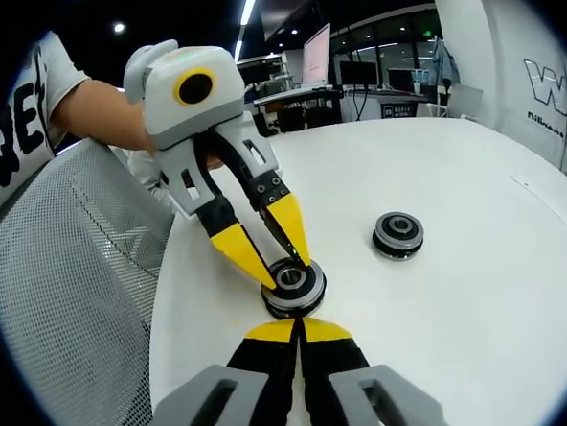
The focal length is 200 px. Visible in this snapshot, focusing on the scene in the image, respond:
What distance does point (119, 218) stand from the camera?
204 mm

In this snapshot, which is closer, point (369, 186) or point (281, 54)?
point (369, 186)

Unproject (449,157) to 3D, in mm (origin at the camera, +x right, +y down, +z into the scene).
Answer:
(304, -107, 270)

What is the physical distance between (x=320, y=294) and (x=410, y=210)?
137 mm

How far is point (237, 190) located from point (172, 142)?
0.18 m

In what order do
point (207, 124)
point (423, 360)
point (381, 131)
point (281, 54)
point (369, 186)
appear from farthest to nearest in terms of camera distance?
1. point (281, 54)
2. point (381, 131)
3. point (369, 186)
4. point (207, 124)
5. point (423, 360)

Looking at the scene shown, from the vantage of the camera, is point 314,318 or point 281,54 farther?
point 281,54

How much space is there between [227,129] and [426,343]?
0.19m

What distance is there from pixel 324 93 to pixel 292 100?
4.43 inches

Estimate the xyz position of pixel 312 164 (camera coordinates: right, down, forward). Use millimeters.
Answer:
(46, -77, 313)

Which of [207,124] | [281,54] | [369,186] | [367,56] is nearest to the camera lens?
[207,124]

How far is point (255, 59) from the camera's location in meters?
4.04

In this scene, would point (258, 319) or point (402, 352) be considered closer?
point (402, 352)

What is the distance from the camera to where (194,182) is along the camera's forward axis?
0.12 m

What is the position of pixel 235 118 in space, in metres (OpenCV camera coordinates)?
(-0.035, -0.068, 0.132)

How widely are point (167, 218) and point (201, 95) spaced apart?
23.9 cm

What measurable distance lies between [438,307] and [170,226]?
330mm

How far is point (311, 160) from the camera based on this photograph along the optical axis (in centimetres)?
32.8

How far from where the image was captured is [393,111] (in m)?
1.68

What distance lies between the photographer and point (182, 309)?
0.447 feet

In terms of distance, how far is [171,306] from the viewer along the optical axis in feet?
0.46

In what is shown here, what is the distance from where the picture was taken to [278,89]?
139.75 inches

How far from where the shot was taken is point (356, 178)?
0.826 ft
